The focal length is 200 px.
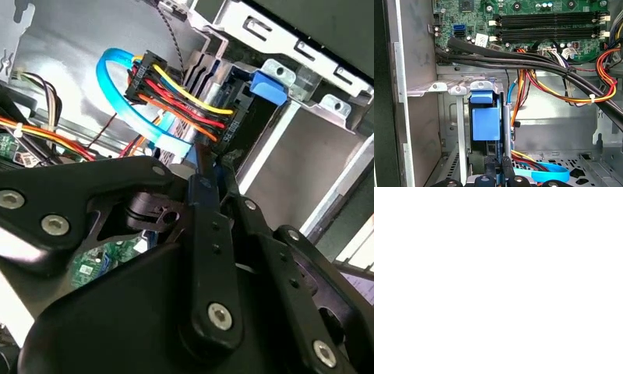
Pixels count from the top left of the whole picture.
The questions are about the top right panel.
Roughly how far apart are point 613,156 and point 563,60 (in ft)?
0.520

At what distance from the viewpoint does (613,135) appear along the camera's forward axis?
262 mm

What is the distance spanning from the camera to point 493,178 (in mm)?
115

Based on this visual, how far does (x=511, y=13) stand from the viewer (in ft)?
0.909

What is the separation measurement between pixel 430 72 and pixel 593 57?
0.230 metres

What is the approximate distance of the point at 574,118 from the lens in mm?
320

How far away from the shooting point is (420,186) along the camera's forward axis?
8.25 inches

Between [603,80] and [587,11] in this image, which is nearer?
[603,80]

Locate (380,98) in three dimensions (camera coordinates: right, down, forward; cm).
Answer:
(-8.5, 0.4, 13.6)

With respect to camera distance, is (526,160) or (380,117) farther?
(526,160)

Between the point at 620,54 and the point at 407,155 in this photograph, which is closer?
the point at 407,155

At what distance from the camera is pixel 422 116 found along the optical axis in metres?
0.238

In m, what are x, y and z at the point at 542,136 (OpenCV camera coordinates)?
(0.070, 0.067, 0.324)

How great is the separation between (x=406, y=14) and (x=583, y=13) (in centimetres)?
22.8

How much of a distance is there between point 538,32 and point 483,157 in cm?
18.9

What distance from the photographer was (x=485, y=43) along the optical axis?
8.49 inches

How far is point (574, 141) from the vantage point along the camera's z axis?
1.068 ft
